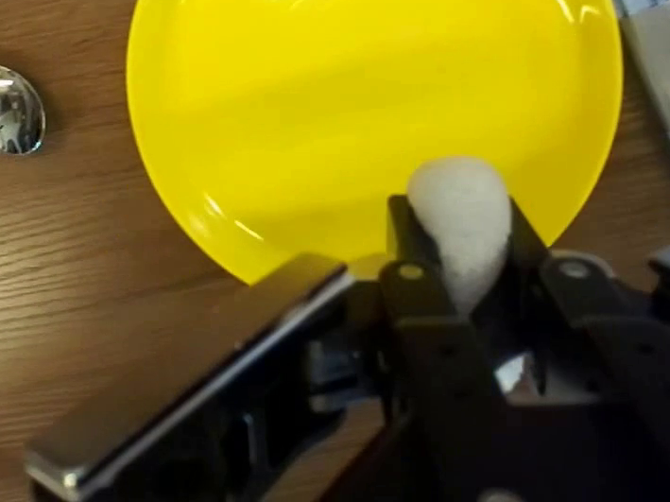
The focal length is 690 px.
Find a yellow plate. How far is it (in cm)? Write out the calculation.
Pixel: (375, 25)
Edges: (127, 80), (613, 13)
Size in pixels = sqrt((613 - 127)^2 + (80 - 13)^2) = 491 px
Actual size: about 18.2 cm
Depth = focal length * actual size / size in pixels = 690 * 18.2 / 491 = 25.6 cm
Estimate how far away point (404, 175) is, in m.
0.283
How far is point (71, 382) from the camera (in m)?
0.322
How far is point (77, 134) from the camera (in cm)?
29.0
